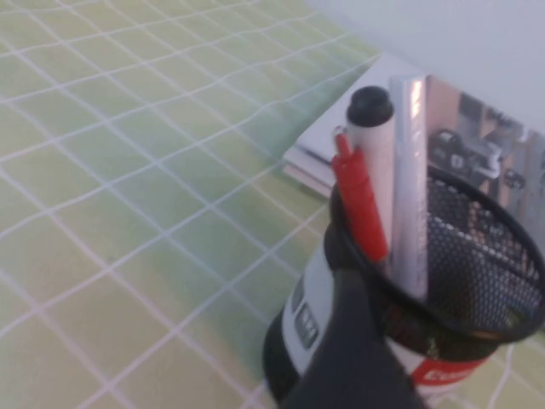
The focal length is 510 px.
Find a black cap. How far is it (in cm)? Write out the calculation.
Location: (371, 106)
Opposite edges: (349, 106), (392, 106)
Apparent size = 392 − 349 = 43 px
Physical size ≈ 1.4 cm
Depth = focal length × physical size / apparent size = 510 × 1.4 / 43 = 16.6 cm
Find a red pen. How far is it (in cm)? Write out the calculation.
Location: (351, 170)
Opposite edges: (343, 201), (373, 193)
Apparent size = √((373 − 343)² + (201 − 193)²) = 31 px
Physical size ≈ 1.1 cm
Depth = focal length × physical size / apparent size = 510 × 1.1 / 31 = 18.1 cm
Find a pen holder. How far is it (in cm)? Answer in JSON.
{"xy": [483, 304], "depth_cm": 21.5}
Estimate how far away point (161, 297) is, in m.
0.26
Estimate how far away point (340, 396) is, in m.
0.07
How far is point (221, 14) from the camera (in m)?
0.52
